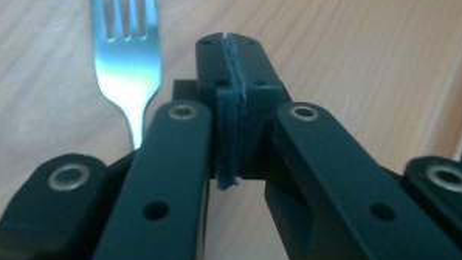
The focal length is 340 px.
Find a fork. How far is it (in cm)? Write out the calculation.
Location: (127, 44)
Opposite edges: (93, 33), (156, 28)
Apparent size = √((156 - 93)² + (33 - 28)²) = 63 px
Real size ≈ 2.3 cm
Depth = focal length · real size / apparent size = 340 · 2.3 / 63 = 12.4 cm
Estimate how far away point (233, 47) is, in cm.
9.5
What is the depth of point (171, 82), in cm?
12.7
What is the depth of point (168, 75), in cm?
12.7
